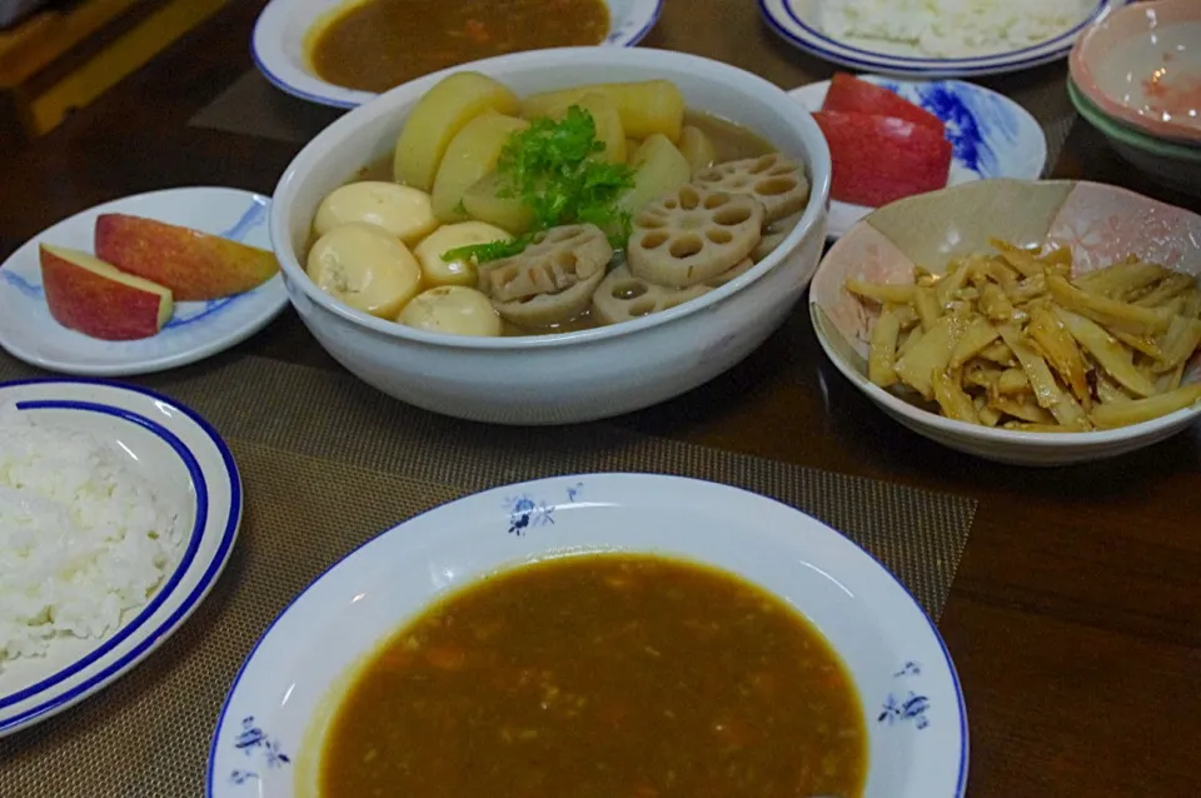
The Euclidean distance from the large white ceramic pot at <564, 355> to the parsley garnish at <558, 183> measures 0.11 m.
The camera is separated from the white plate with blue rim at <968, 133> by 0.91 m.
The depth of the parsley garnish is 0.78 m.
